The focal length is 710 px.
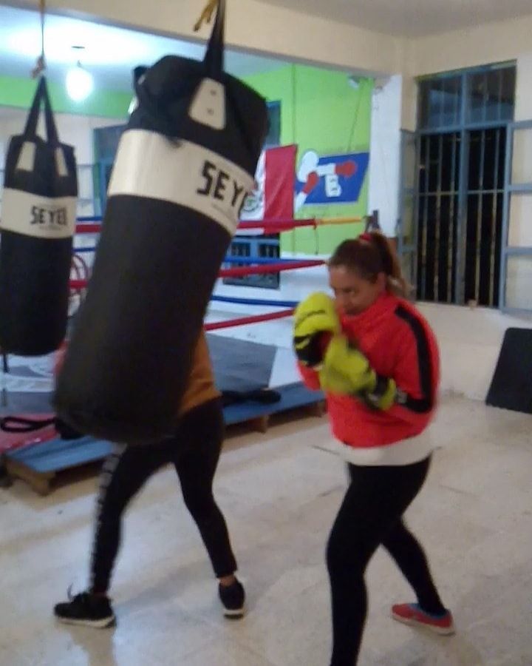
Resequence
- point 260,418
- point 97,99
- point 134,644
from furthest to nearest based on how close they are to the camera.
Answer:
point 97,99 > point 260,418 > point 134,644

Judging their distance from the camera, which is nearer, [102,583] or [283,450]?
[102,583]

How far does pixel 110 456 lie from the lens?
2.07 m

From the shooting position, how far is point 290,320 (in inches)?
265

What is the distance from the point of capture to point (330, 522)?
3021 millimetres

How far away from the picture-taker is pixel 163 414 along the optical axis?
4.39ft

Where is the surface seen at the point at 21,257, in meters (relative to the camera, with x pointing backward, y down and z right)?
(-2.54, -0.27, -0.87)

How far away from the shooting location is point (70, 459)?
3344 millimetres

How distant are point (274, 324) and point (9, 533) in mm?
4169

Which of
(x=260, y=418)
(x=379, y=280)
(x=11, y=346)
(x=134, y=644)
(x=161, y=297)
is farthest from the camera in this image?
(x=260, y=418)

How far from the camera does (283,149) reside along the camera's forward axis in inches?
258

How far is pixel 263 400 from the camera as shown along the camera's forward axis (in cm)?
438

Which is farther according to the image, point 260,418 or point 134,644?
point 260,418

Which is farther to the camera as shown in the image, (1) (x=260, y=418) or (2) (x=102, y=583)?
(1) (x=260, y=418)

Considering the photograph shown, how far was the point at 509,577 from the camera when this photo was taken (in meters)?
2.55

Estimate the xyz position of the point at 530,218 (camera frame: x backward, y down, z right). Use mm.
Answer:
(-4895, -784, 1815)

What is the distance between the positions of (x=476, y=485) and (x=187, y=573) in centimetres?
157

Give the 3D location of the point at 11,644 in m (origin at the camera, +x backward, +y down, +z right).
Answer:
(-2.16, 0.94, -0.77)

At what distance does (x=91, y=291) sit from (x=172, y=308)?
0.16m

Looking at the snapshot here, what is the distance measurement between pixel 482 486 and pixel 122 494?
79.4 inches

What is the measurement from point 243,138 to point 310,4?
354cm

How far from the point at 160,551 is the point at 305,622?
28.3 inches

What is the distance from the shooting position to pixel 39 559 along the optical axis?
2.70 m
